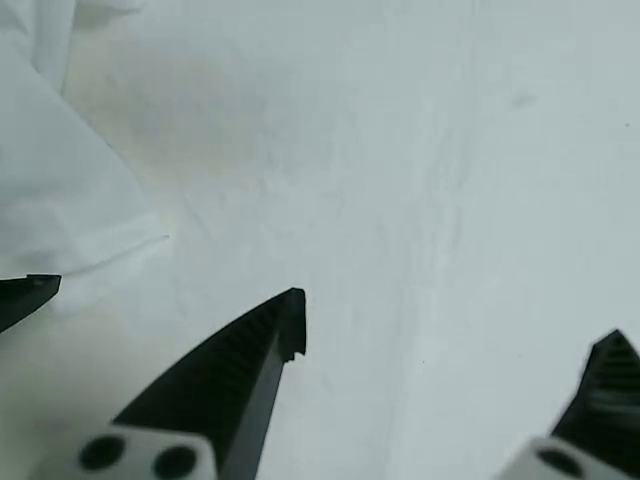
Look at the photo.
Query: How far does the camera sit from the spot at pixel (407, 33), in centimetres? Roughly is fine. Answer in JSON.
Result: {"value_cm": 24}
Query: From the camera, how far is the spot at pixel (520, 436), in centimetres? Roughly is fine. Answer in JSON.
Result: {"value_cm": 27}
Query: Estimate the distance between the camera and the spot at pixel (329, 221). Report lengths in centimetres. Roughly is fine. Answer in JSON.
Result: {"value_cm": 25}
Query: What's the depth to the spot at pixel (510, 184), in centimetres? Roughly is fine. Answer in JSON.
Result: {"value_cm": 25}
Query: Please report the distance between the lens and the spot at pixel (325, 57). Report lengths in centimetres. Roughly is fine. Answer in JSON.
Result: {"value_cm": 24}
